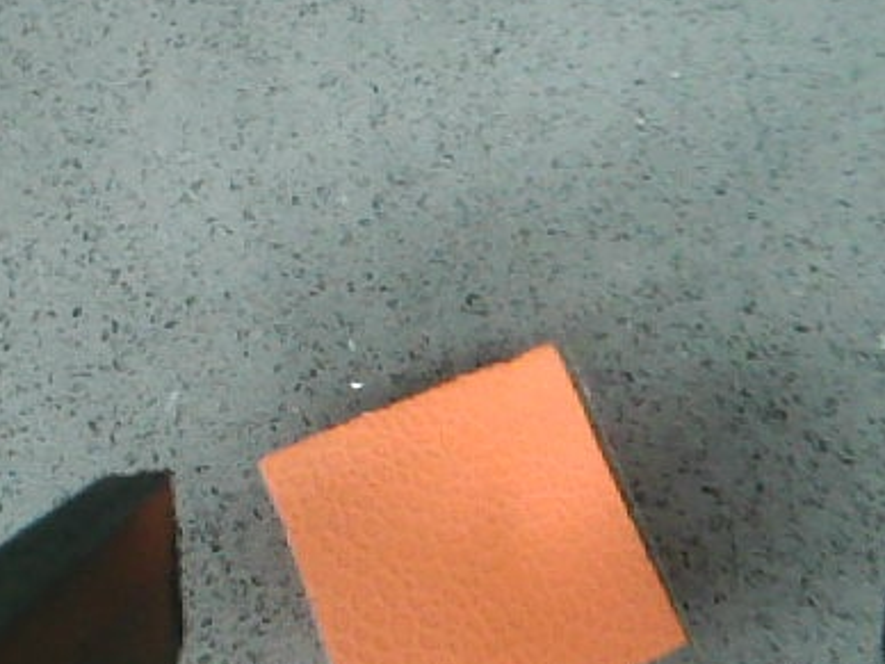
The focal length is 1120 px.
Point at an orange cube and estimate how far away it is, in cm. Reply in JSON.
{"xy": [480, 578], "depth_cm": 19.8}
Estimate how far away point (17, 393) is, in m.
0.263
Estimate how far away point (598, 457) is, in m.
0.208
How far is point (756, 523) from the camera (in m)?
0.269
